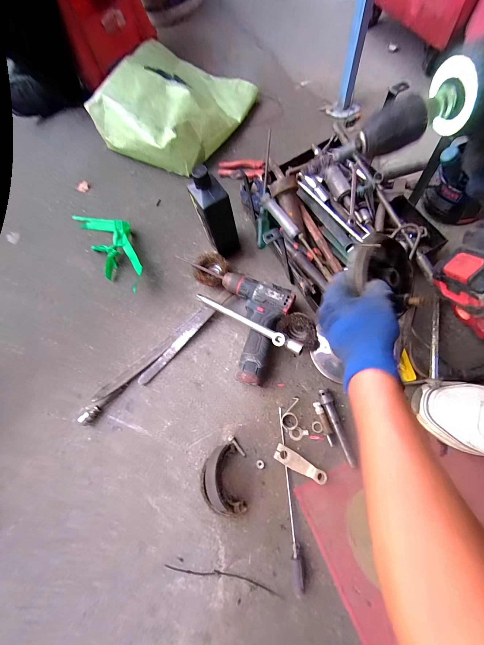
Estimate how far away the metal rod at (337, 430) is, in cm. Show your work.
Endpoints: (324, 389), (352, 468)
True span ≈ 14.4 cm
Span in pixels = sqrt((352 - 324)^2 + (468 - 389)^2) = 84 px
Focal length ≈ 250 px
Depth = focal length * true span / span in pixels = 250 * 14.4 / 84 = 42.9 cm
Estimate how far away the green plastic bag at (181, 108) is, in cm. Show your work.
Endpoints: (104, 80), (230, 136)
True span ≈ 37.9 cm
Span in pixels = sqrt((230 - 104)^2 + (136 - 80)^2) = 138 px
Depth = focal length * true span / span in pixels = 250 * 37.9 / 138 = 68.7 cm
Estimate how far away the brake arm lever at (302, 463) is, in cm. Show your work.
Endpoints: (275, 449), (326, 482)
True span ≈ 9.9 cm
Span in pixels = sqrt((326 - 275)^2 + (482 - 449)^2) = 61 px
Depth = focal length * true span / span in pixels = 250 * 9.9 / 61 = 40.6 cm
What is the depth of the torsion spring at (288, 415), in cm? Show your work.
Endpoints: (294, 398), (293, 430)
True span ≈ 5.8 cm
Span in pixels = sqrt((294 - 293)^2 + (430 - 398)^2) = 32 px
Depth = focal length * true span / span in pixels = 250 * 5.8 / 32 = 45.3 cm
